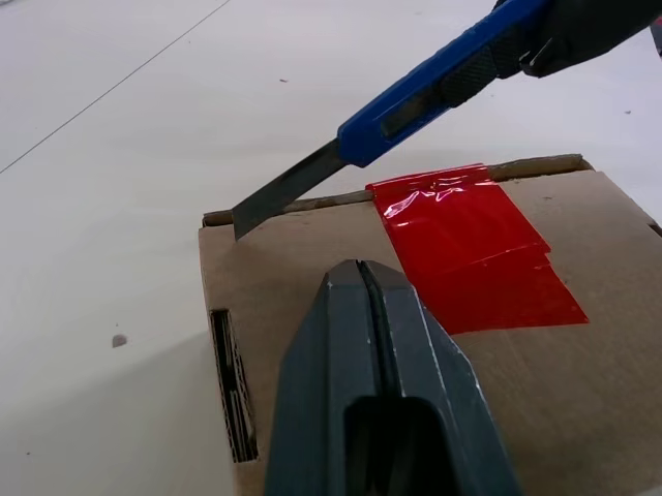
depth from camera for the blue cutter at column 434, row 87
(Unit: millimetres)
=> 106 millimetres
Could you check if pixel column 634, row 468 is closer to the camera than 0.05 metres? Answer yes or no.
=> No
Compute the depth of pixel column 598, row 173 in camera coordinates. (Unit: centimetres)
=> 14.2 centimetres
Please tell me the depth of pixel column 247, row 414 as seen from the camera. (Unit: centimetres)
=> 8.3 centimetres
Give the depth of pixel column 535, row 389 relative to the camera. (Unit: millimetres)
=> 88 millimetres
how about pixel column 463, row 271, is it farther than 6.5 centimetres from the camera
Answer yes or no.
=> Yes
